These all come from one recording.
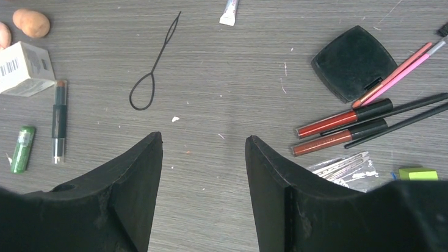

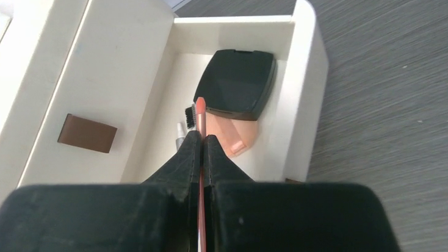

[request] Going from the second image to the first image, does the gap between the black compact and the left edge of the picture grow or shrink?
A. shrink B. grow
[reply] B
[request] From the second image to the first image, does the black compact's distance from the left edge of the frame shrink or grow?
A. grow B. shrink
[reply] A
